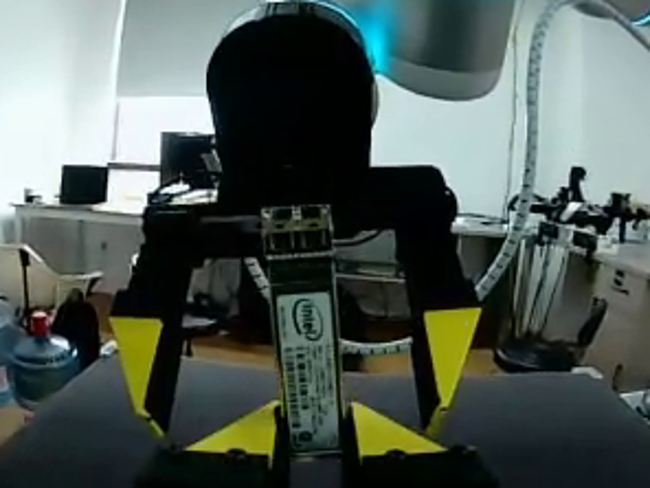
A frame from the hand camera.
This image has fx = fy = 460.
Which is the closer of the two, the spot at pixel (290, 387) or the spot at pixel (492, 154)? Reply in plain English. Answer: That would be the spot at pixel (290, 387).
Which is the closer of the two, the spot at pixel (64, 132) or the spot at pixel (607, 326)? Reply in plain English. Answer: That would be the spot at pixel (607, 326).
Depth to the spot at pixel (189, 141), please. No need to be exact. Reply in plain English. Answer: Approximately 2.5 m.
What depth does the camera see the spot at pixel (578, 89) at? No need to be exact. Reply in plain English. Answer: The spot at pixel (578, 89) sits about 2.7 m away.
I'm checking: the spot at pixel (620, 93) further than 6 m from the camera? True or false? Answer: false
